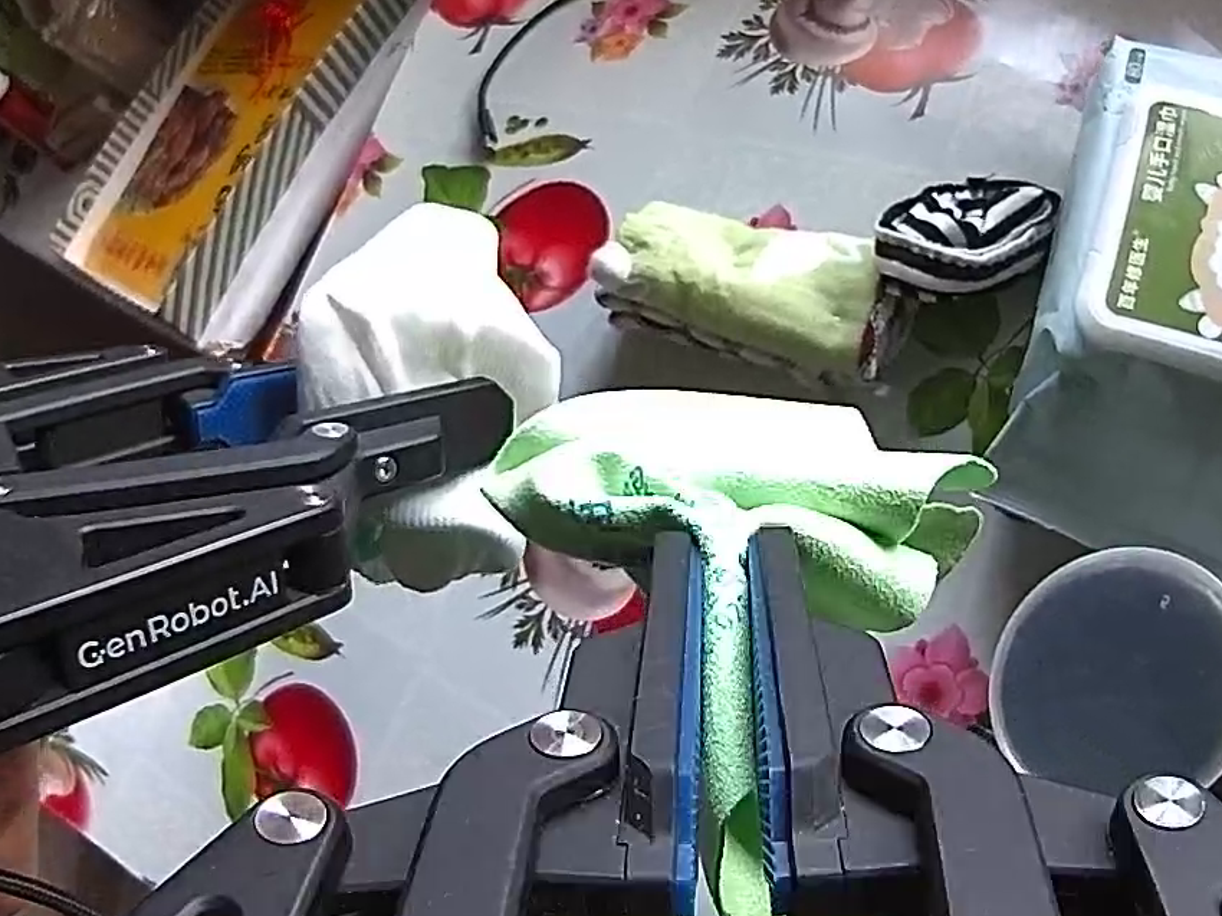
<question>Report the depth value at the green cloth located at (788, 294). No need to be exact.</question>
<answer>294 mm.</answer>
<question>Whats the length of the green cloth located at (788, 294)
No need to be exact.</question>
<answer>96 mm.</answer>
